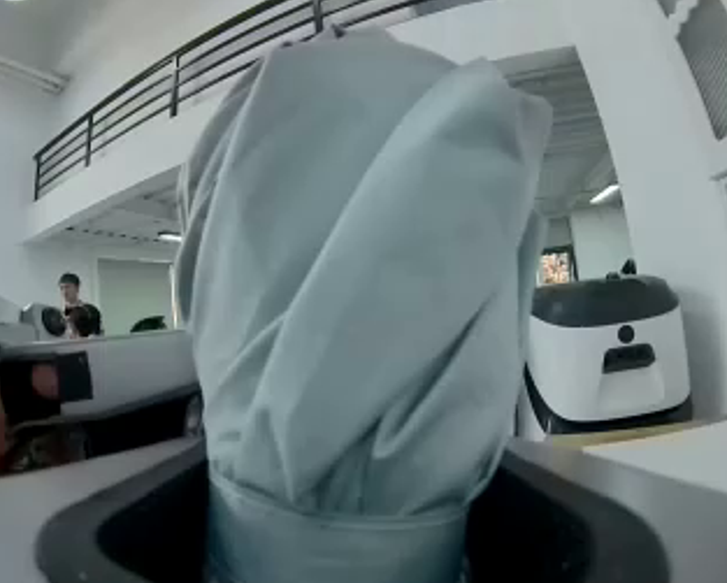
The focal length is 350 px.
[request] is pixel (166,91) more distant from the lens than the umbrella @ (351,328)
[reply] Yes.
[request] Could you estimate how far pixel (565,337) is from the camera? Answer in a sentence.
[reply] Seen from the camera, pixel (565,337) lies at a depth of 98 centimeters.
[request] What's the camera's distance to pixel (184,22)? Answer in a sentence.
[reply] The distance from the camera to pixel (184,22) is 261 centimeters.
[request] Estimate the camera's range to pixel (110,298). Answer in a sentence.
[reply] Pixel (110,298) is at a depth of 471 centimeters.
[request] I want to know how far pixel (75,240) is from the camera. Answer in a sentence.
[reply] The z-distance from the camera to pixel (75,240) is 411 centimeters.
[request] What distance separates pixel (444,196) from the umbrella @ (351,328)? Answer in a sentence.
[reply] A straight line from pixel (444,196) to the umbrella @ (351,328) would be 3 centimeters long.
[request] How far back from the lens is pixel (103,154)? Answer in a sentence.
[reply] Pixel (103,154) has a depth from the camera of 300 centimeters.
